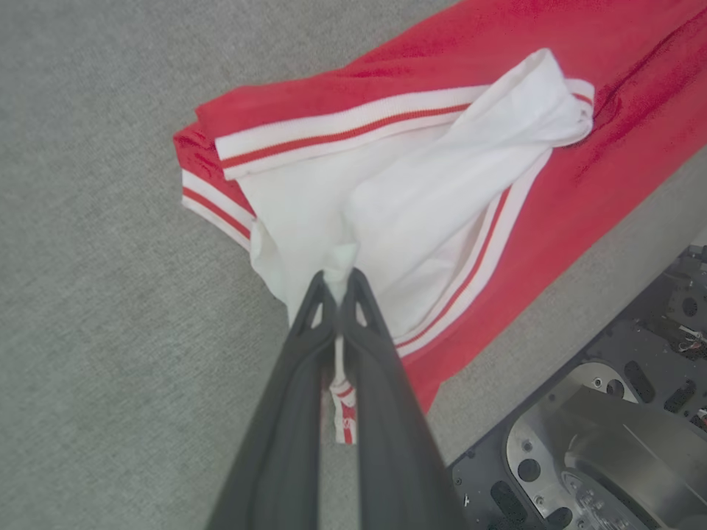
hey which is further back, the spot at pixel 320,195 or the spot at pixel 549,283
The spot at pixel 549,283
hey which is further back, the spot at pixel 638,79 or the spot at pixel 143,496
The spot at pixel 638,79
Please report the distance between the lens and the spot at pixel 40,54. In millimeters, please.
173 millimetres
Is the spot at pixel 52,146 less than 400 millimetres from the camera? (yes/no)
Yes
